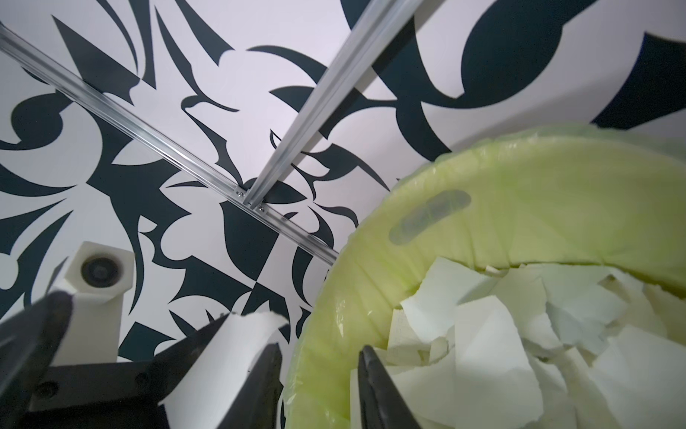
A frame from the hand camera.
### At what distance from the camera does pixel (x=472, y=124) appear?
29.0 centimeters

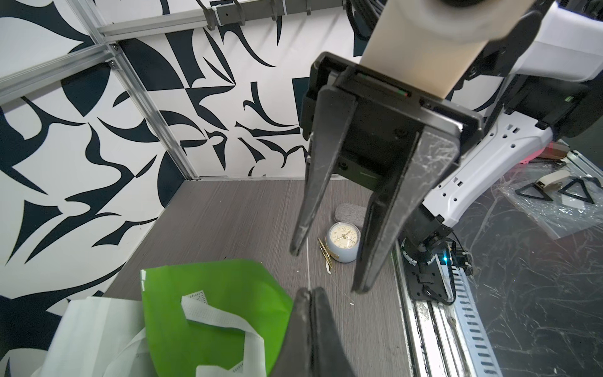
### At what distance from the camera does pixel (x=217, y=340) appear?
24.8 centimeters

